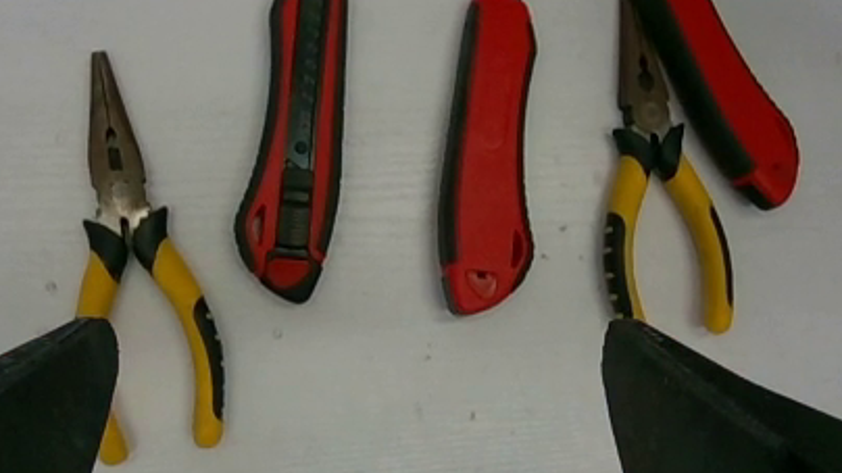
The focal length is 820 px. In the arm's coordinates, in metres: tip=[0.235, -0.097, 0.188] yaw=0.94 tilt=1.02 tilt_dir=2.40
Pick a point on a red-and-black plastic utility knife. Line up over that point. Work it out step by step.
Red-and-black plastic utility knife: pixel (288, 209)
Spot straight below the gripper: (296, 345)
Offset right in the picture ≈ -0.005 m
Offset up in the picture ≈ 0.053 m
Picture right, in the arm's axes = (cos(yaw), sin(yaw)) = (cos(0.94), sin(0.94)) = (0.590, 0.808)
Picture up, in the arm's axes = (-sin(yaw), cos(yaw)) = (-0.808, 0.590)
Move = offset right × picture right + offset up × picture up = -0.005 × (0.590, 0.808) + 0.053 × (-0.808, 0.590) = (-0.046, 0.027) m
Target = tip + move = (0.235, -0.097) + (-0.046, 0.027) = (0.189, -0.070) m
Distance to move = √((-0.046)² + 0.027²) = 0.053 m
Lined up to begin with (within 0.02 m)? 0.053 ≥ 0.02, so no
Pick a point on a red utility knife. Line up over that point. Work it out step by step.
Red utility knife: pixel (482, 203)
Spot straight below the gripper: (296, 345)
Offset right in the picture ≈ 0.074 m
Offset up in the picture ≈ 0.058 m
Picture right, in the arm's axes = (cos(yaw), sin(yaw)) = (cos(0.94), sin(0.94)) = (0.590, 0.808)
Picture up, in the arm's axes = (-sin(yaw), cos(yaw)) = (-0.808, 0.590)
Move = offset right × picture right + offset up × picture up = 0.074 × (0.590, 0.808) + 0.058 × (-0.808, 0.590) = (-0.003, 0.094) m
Target = tip + move = (0.235, -0.097) + (-0.003, 0.094) = (0.232, -0.003) m
Distance to move = √((-0.003)² + 0.094²) = 0.094 m
Lined up to begin with (within 0.02 m)? 0.094 ≥ 0.02, so no
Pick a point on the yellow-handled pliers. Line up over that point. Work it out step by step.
Yellow-handled pliers: pixel (126, 223)
Spot straight below the gripper: (296, 345)
Offset right in the picture ≈ -0.068 m
Offset up in the picture ≈ 0.048 m
Picture right, in the arm's axes = (cos(yaw), sin(yaw)) = (cos(0.94), sin(0.94)) = (0.590, 0.808)
Picture up, in the arm's axes = (-sin(yaw), cos(yaw)) = (-0.808, 0.590)
Move = offset right × picture right + offset up × picture up = -0.068 × (0.590, 0.808) + 0.048 × (-0.808, 0.590) = (-0.079, -0.027) m
Target = tip + move = (0.235, -0.097) + (-0.079, -0.027) = (0.156, -0.124) m
Distance to move = √((-0.079)² + (-0.027)²) = 0.083 m
Lined up to begin with (within 0.02 m)? 0.083 ≥ 0.02, so no
